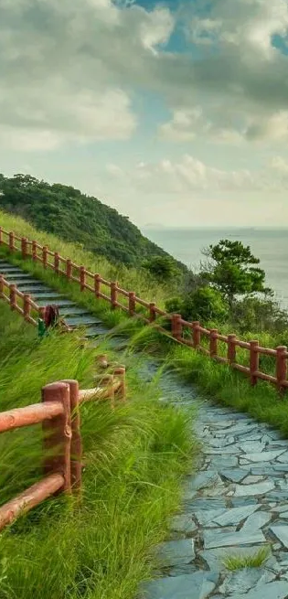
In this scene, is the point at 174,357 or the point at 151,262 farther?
the point at 151,262

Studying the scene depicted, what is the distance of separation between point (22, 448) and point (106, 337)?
7.31ft

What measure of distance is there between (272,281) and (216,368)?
66.0 m

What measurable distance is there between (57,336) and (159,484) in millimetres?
2333

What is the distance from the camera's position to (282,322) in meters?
16.8

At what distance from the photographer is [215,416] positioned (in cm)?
913

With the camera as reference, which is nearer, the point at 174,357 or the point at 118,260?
the point at 174,357

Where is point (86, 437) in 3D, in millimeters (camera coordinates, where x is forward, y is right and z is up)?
(5407, -452, -1084)

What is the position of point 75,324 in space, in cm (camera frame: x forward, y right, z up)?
(1687, -169, -61)

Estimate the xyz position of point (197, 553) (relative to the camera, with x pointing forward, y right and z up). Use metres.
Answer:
(4.59, 0.35, -1.69)

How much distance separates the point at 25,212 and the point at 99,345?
130 ft

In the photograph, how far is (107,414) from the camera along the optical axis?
5543mm

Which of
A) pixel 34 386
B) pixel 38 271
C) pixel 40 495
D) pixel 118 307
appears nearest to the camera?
pixel 40 495

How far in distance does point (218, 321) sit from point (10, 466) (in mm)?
11322

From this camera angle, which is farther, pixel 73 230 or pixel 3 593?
pixel 73 230

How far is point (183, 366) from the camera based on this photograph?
39.3 feet

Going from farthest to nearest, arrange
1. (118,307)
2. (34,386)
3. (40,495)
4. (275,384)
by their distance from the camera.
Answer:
(118,307), (275,384), (34,386), (40,495)

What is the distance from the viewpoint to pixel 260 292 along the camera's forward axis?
2185 cm

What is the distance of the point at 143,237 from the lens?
179ft

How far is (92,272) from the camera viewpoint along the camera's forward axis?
2237 centimetres

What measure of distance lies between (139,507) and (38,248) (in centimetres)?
1969

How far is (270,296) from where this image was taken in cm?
2087

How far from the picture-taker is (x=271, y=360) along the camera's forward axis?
1122 centimetres
